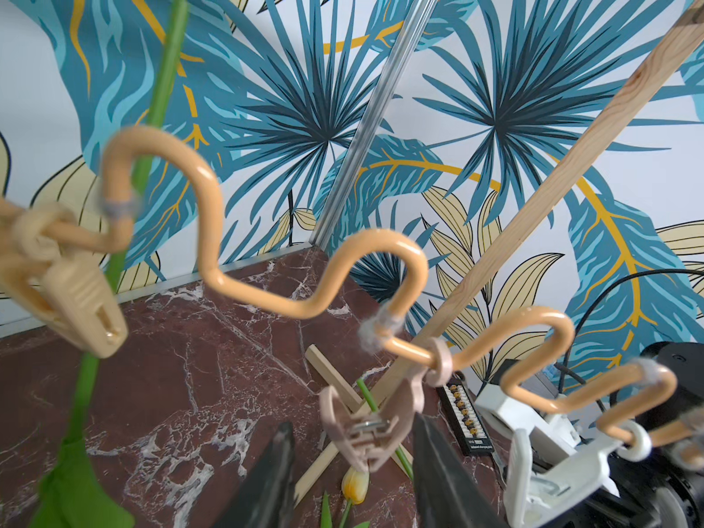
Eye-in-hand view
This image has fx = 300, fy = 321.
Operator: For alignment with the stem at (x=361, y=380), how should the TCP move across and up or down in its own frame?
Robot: right 10mm; down 317mm
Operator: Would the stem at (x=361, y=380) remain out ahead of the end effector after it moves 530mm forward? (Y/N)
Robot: N
